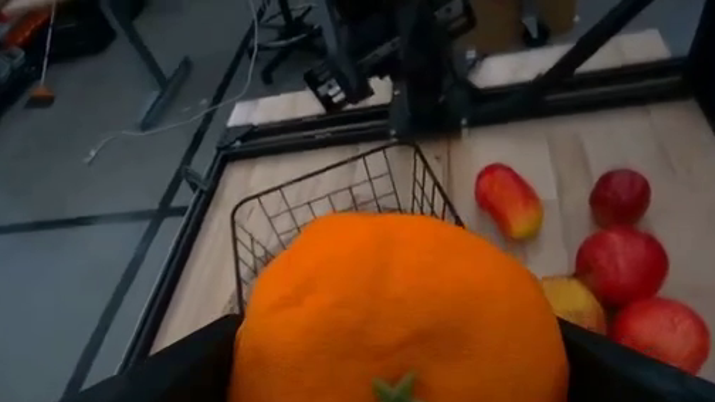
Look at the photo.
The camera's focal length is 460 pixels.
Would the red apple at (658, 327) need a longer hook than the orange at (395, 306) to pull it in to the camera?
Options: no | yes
yes
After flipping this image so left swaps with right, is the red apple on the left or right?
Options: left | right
left
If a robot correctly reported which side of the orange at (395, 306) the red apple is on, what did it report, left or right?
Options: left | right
right
